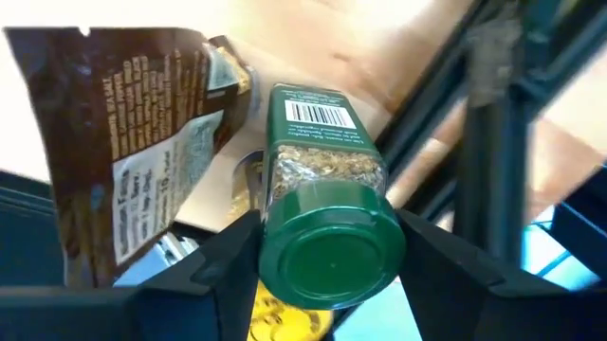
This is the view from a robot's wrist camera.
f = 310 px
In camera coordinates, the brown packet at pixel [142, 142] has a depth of four inches.
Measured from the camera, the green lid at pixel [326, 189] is four inches away.
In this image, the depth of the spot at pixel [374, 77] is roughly seven inches.
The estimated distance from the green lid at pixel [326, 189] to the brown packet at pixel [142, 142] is two inches.
